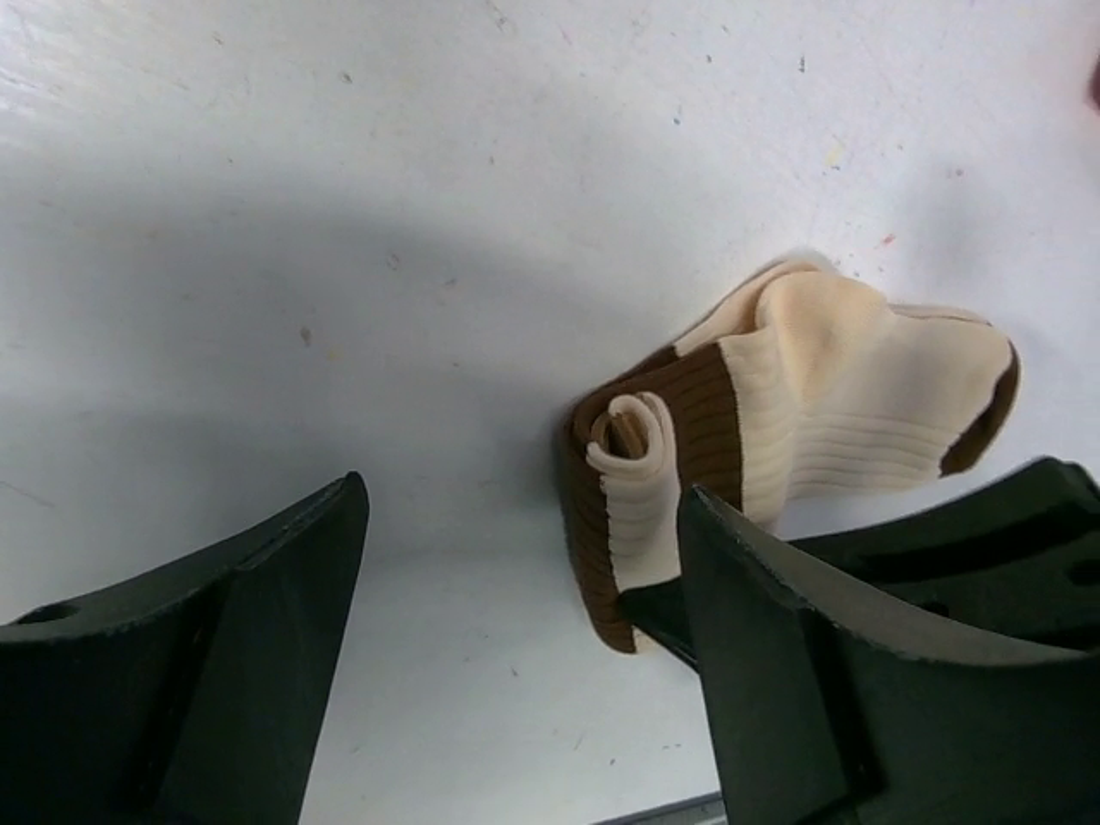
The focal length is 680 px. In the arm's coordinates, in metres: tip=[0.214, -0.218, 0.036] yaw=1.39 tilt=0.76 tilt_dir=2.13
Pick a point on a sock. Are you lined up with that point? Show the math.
Sock: at (812, 387)
Spot straight below the gripper: (460, 450)
Offset right in the picture ≈ 0.121 m
Offset up in the picture ≈ -0.002 m
Picture right, in the arm's axes = (cos(yaw), sin(yaw)) = (cos(1.39), sin(1.39)) = (0.180, 0.984)
Picture up, in the arm's axes = (-sin(yaw), cos(yaw)) = (-0.984, 0.180)
Move = offset right · picture right + offset up · picture up = 0.121 · (0.180, 0.984) + (-0.002) · (-0.984, 0.180) = (0.024, 0.119) m
Target = tip + move = (0.214, -0.218) + (0.024, 0.119) = (0.238, -0.099) m
Distance to move = √(0.024² + 0.119²) = 0.121 m
Lined up (within 0.02 m)? 0.121 ≥ 0.02, so no
